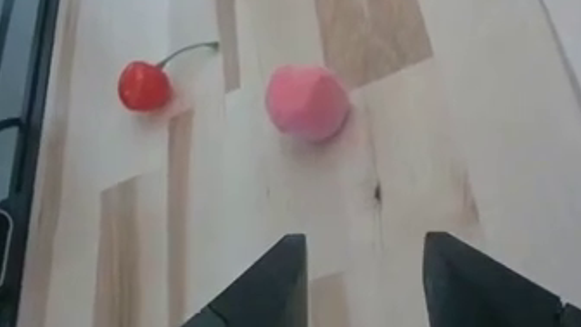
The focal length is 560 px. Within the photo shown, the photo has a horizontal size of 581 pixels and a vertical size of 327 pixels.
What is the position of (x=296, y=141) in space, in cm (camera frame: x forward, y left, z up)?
(23.8, -0.3, 1.0)

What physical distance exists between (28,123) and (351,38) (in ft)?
0.71

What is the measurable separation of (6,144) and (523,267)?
301mm

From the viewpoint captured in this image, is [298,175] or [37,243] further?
[37,243]

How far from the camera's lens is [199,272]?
9.38 inches

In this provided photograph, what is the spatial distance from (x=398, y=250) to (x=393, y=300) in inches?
0.69

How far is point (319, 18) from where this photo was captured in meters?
0.26

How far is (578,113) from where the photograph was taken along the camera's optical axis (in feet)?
0.60

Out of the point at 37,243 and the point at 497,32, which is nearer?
the point at 497,32

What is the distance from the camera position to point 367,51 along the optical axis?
23.7 cm

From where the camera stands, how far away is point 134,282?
0.26 metres

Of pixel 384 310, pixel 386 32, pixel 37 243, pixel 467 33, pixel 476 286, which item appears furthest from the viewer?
pixel 37 243

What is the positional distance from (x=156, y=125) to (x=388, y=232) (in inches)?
5.61

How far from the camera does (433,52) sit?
0.22 m

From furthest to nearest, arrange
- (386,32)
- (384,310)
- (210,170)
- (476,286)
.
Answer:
(210,170) > (386,32) > (384,310) > (476,286)

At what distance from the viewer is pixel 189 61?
0.967 feet

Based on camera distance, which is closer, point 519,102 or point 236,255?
point 519,102

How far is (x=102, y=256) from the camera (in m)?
0.27

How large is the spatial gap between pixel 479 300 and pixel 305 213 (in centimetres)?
14.3

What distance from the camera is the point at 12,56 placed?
39.4 cm

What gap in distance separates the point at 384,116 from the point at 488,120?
4.1cm

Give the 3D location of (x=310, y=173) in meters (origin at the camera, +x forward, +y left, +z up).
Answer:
(0.228, -0.008, -0.004)

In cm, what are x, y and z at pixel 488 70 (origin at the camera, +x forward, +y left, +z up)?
(20.4, -7.3, 3.5)
